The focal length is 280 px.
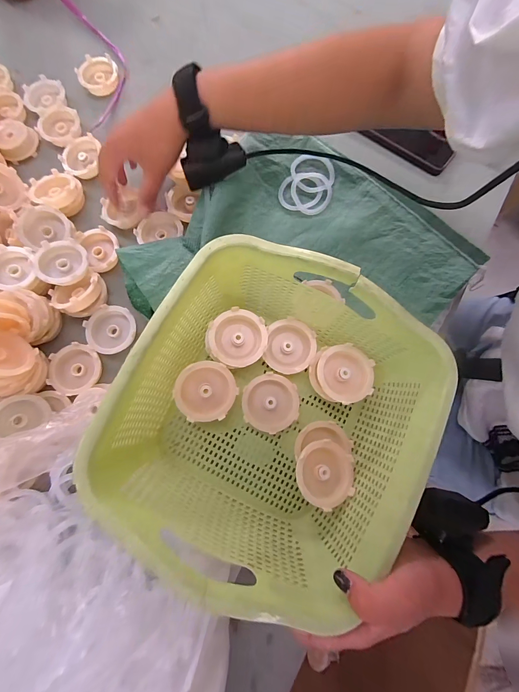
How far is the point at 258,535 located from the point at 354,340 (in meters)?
0.212

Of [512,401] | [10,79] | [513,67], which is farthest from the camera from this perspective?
[10,79]

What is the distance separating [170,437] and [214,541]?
10.7 cm

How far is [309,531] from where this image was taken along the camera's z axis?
0.904 feet

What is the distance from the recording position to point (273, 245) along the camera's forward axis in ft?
0.767

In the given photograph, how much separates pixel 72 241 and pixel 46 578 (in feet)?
1.094

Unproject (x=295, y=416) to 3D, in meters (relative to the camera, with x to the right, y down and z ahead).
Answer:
(0.037, 0.073, 0.289)

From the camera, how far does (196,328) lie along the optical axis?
11.43 inches

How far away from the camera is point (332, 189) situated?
0.382 meters

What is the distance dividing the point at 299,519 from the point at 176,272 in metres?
0.292

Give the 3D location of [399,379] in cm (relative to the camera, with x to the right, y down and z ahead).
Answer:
(14.0, 3.4, 28.1)

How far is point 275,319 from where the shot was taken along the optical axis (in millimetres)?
319

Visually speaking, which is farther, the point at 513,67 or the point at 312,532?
the point at 312,532

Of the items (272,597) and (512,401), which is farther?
(512,401)

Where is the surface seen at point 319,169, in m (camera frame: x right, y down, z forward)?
(0.081, -0.240, 0.386)

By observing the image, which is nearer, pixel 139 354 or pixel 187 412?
pixel 139 354

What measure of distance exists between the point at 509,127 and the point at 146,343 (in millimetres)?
276

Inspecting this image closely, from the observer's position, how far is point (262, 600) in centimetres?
19.0

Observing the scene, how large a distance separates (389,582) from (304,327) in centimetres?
22.1

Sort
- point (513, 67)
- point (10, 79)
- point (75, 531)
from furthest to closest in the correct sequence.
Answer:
point (10, 79) > point (75, 531) > point (513, 67)

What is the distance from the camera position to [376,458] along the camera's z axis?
0.869 ft

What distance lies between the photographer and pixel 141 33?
43.4 centimetres

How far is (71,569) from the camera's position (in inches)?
9.04
